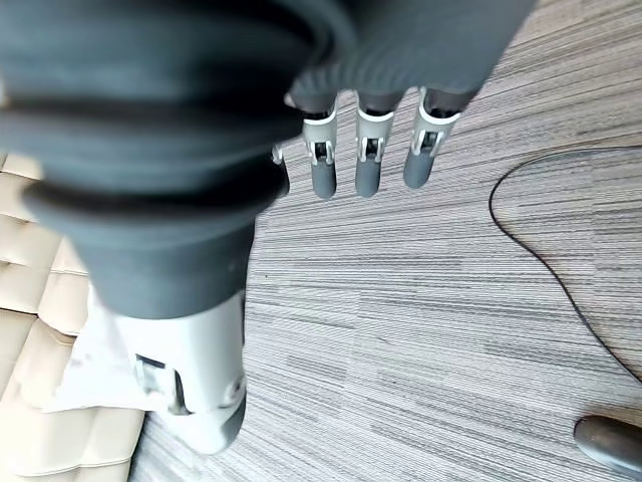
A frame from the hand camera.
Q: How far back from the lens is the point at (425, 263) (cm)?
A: 68.7 cm.
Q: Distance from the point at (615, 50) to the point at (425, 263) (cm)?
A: 49.7 cm.
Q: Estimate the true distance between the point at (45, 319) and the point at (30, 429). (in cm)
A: 39.3 cm.
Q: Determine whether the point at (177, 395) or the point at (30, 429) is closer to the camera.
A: The point at (177, 395).
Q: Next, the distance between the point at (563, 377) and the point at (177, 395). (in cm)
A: 62.0 cm.
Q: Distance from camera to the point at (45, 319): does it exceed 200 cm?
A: No.
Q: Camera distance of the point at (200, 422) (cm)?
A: 10.3 cm.
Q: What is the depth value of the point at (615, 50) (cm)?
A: 54.6 cm.
